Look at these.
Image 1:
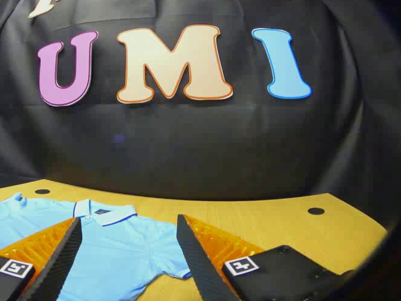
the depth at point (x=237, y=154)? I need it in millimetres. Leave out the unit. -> 622
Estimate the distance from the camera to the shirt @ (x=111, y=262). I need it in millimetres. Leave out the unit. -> 247
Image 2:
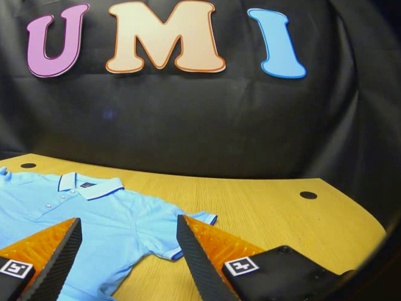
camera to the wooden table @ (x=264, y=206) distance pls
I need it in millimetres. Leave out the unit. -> 434
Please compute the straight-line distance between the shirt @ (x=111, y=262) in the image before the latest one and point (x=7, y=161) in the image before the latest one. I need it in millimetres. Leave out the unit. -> 732
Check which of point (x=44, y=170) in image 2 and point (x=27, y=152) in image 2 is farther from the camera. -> point (x=27, y=152) in image 2
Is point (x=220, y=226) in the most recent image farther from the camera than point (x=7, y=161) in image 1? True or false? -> false
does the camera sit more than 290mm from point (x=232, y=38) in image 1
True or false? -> true
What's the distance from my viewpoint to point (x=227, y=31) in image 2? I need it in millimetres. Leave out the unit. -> 525
